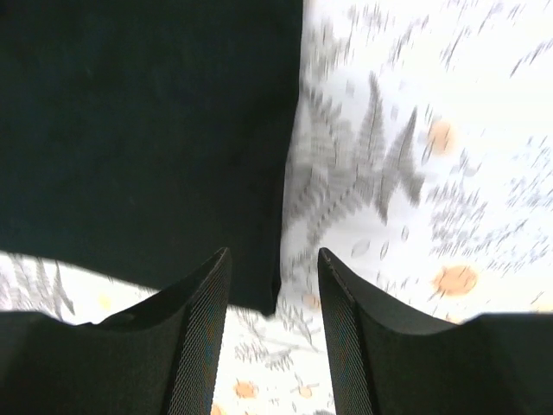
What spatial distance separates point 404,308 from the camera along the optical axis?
8.2 cm

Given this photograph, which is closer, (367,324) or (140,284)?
(367,324)

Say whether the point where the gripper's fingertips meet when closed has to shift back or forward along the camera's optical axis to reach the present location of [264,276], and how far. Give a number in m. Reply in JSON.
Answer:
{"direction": "forward", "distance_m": 0.068}

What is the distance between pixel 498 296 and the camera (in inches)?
7.26

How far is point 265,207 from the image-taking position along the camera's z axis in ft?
0.665

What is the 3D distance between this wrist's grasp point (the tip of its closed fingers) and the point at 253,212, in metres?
0.060

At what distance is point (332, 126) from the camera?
0.597 feet

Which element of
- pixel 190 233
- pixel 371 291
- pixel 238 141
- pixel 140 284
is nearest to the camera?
pixel 371 291

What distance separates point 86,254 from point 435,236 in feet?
0.786

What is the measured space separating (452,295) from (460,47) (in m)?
0.129

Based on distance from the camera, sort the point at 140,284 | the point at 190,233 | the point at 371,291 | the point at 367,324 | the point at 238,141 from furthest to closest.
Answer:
the point at 140,284 > the point at 190,233 > the point at 238,141 > the point at 371,291 > the point at 367,324

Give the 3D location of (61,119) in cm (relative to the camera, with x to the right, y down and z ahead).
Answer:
(-14.0, -6.0, 21.9)

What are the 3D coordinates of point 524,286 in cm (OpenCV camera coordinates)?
(13.2, 4.0, 17.9)

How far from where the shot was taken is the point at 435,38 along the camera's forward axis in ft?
0.515

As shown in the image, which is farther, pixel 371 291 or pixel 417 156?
pixel 417 156

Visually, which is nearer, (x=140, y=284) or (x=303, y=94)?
(x=303, y=94)

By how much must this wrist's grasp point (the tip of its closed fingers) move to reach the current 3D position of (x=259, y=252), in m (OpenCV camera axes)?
(-0.009, 0.006, 0.063)

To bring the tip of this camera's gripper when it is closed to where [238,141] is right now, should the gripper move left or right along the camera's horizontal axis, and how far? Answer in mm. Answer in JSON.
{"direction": "left", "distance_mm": 21}

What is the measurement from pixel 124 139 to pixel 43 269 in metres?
0.155

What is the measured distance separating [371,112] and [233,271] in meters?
0.127

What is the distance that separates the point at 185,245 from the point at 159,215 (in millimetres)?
26

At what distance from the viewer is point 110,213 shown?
23.1 centimetres

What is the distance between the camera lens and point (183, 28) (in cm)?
18.0

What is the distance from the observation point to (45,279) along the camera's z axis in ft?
0.935

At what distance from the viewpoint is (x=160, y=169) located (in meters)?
0.210

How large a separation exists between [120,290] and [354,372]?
236 millimetres

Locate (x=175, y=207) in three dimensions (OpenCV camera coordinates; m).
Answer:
(-0.064, -0.003, 0.216)
